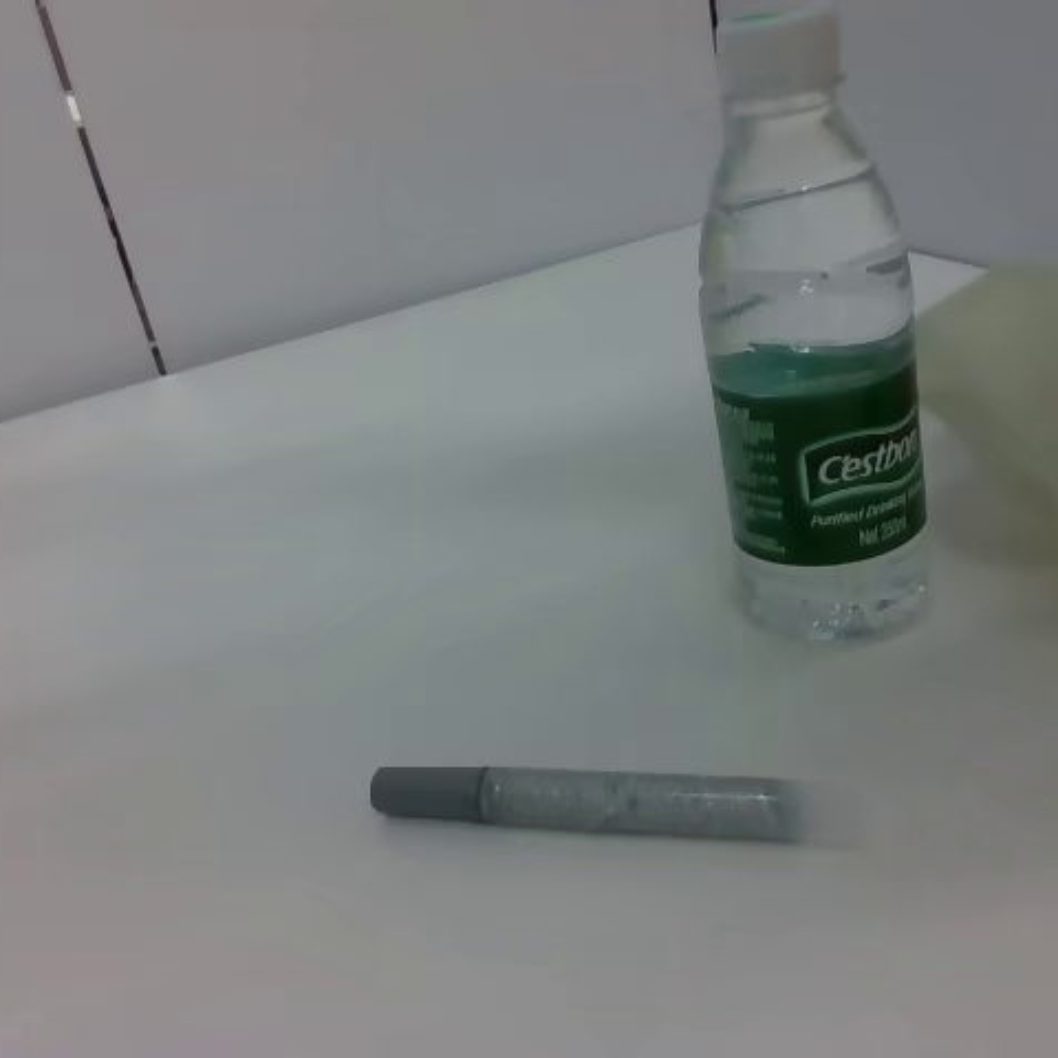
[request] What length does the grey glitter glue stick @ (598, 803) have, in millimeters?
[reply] 120 millimeters.
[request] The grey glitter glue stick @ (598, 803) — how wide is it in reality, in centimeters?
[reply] 1.6 centimeters.
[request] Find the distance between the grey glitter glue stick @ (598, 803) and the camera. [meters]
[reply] 0.357 meters.
